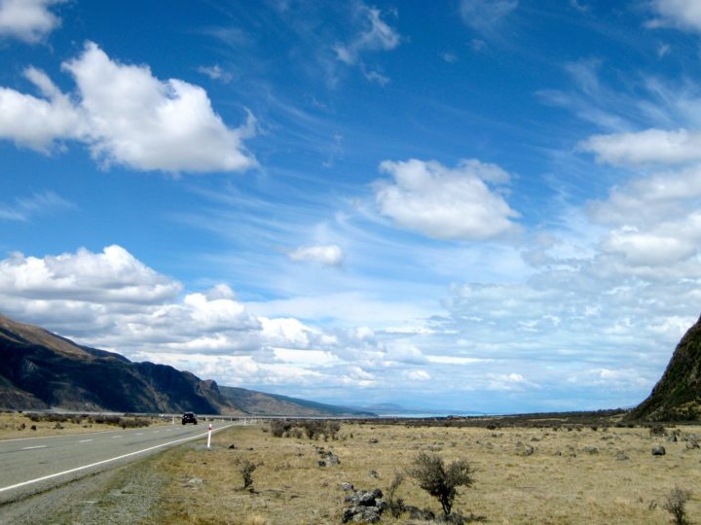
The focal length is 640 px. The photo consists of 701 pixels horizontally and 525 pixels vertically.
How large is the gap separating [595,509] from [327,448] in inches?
908

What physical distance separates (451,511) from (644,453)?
2201cm

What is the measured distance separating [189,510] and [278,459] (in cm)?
1630

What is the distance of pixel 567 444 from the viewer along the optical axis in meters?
42.7

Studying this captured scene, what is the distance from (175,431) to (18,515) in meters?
46.7

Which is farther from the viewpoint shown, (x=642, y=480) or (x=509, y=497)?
(x=642, y=480)

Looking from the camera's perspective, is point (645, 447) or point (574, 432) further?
point (574, 432)

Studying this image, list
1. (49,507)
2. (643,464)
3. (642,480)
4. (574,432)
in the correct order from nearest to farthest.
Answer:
(49,507), (642,480), (643,464), (574,432)

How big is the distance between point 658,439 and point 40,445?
128ft

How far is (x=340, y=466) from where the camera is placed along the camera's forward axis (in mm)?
27275

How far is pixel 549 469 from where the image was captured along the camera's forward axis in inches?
1084

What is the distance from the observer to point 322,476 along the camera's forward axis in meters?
23.1

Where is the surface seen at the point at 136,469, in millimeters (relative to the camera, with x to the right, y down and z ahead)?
(-6837, 6629, 20275)

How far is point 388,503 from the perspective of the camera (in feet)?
53.4

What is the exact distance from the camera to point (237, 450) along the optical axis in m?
33.7

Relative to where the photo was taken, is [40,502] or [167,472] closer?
[40,502]

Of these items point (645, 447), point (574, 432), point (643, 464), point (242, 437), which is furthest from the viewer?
point (574, 432)

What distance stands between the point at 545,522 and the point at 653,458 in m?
19.1

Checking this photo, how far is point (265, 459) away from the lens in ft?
95.3

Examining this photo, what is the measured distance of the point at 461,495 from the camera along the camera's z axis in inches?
782

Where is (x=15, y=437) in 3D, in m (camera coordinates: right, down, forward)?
(-18.46, 9.70, 34.67)

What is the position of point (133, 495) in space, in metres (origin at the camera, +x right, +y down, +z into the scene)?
(-4.94, 5.33, 14.46)

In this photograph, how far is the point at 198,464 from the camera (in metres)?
24.7
